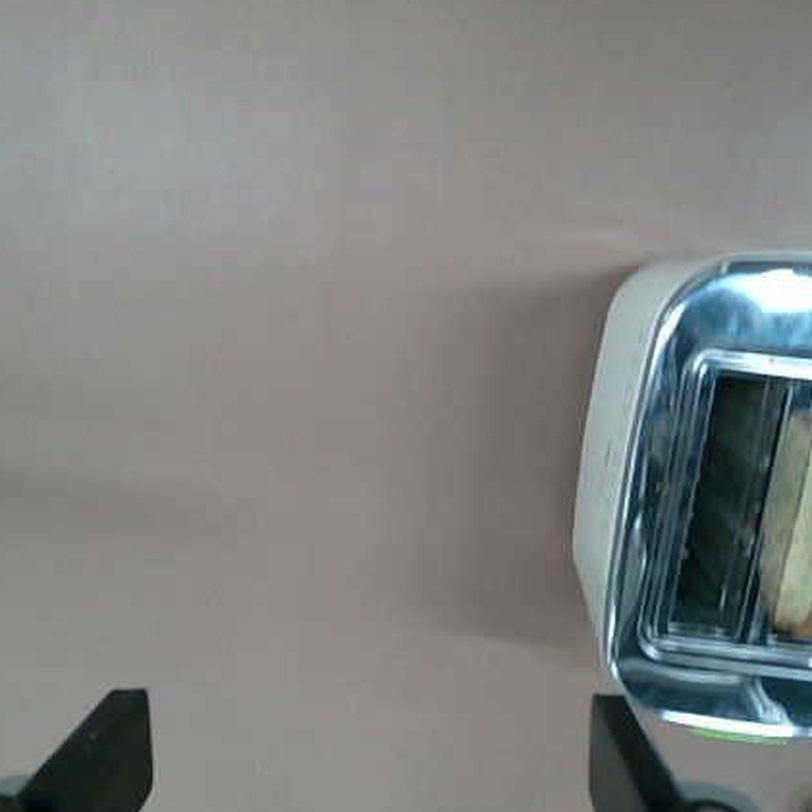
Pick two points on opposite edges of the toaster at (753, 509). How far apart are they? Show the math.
Actual size: about 24.7 cm
Edges: (710, 727), (805, 254)
Size in the image = sqrt((805 - 710)^2 + (727 - 254)^2) = 482 px
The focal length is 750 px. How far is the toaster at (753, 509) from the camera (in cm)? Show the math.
Depth = focal length * actual size / size in the image = 750 * 24.7 / 482 = 38.4 cm
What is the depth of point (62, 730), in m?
0.641
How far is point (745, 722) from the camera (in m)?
0.393
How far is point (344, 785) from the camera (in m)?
0.632
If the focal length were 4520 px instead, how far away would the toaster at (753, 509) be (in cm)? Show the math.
Depth = focal length * actual size / size in the image = 4520 * 24.7 / 482 = 231.6 cm
